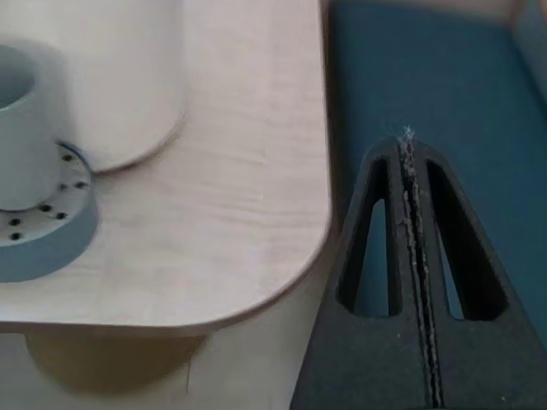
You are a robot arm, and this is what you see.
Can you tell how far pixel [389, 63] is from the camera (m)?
Roughly 1.218 m
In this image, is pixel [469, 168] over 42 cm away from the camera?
Yes
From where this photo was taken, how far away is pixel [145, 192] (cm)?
Roughly 53.7 cm
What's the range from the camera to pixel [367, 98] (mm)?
Roughly 1132 mm
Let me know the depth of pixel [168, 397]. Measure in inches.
Roughly 46.0 in
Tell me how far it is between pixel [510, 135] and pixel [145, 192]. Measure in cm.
Roughly 86.8 cm
